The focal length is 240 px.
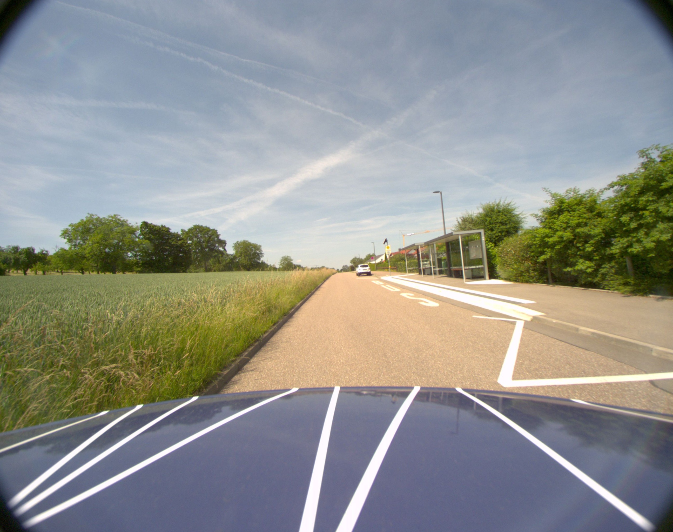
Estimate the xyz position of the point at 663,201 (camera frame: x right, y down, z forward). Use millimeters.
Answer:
(7359, -1509, 5337)

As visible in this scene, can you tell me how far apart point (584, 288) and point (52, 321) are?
14.1m

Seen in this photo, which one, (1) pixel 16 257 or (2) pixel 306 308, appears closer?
(2) pixel 306 308

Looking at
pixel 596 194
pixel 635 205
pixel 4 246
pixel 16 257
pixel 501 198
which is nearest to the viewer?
pixel 635 205

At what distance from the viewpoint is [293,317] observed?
26.9 feet

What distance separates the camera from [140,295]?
720 centimetres

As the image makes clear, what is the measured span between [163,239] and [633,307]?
7207 cm

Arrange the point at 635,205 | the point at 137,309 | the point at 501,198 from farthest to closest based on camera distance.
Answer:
the point at 501,198
the point at 635,205
the point at 137,309

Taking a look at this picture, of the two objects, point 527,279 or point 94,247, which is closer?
point 527,279

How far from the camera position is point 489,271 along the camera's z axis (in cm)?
1232

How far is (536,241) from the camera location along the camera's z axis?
8497mm

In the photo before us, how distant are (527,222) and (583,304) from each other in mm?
9070

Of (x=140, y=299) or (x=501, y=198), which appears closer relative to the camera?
(x=140, y=299)

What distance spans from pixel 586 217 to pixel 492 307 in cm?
456

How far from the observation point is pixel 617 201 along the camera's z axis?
5.80 meters

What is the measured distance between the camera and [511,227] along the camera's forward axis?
12.8 metres

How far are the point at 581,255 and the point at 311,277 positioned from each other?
45.7ft

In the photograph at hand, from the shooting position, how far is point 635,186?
5.64 metres

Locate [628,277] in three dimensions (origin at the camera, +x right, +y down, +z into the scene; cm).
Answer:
(812, 24, 660)

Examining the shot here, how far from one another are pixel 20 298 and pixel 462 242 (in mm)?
19781

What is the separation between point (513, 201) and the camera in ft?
43.8

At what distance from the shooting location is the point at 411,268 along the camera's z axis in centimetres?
2676

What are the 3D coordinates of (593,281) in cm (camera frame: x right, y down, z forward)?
(786, 41, 728)
